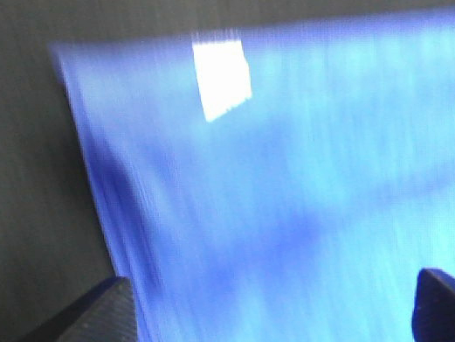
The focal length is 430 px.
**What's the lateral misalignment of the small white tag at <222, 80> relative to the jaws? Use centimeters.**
left by 2.2

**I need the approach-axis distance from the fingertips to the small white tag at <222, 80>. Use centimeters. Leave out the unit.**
11.2

